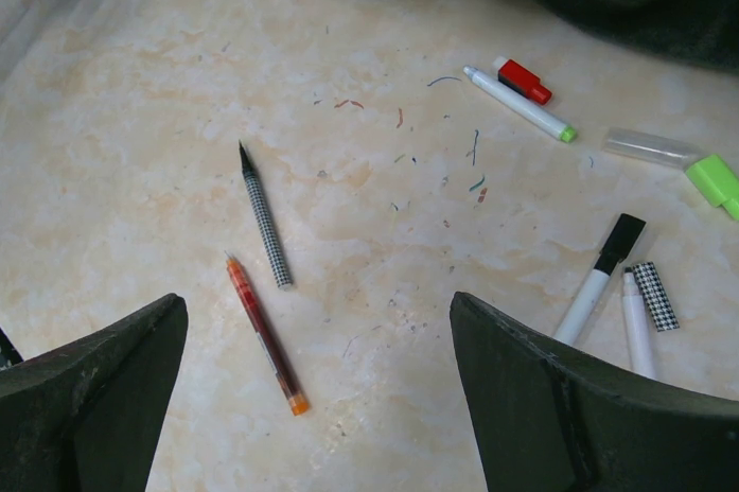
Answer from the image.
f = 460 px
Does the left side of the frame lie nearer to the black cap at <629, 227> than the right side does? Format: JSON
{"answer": "no"}
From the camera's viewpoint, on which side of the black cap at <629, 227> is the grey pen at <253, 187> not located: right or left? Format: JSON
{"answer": "right"}
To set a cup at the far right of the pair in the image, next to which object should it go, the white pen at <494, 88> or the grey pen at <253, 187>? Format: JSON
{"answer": "the white pen"}
